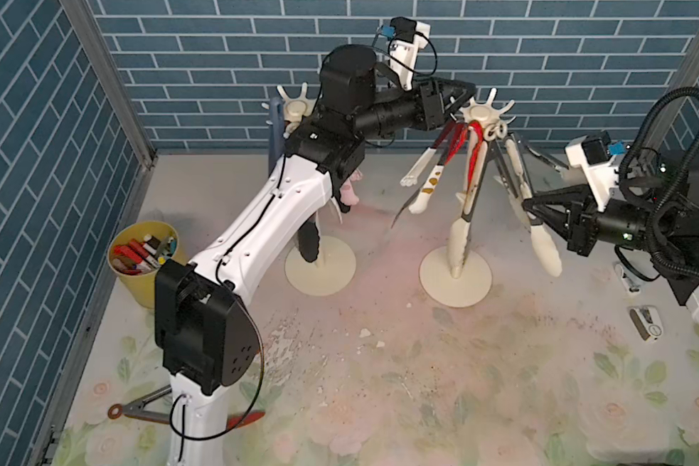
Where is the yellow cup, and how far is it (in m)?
(137, 230), 0.910 m
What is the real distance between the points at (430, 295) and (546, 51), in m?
0.54
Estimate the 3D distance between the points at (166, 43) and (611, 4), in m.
0.86
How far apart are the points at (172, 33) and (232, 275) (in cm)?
69.3
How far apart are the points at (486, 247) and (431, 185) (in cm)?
34.2
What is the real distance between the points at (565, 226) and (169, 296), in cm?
48.9
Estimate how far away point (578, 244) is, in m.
0.66
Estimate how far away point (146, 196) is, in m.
1.15
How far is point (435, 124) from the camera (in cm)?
69.7
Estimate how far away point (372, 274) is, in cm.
102.1
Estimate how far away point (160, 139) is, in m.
1.24
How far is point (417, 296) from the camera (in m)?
0.99
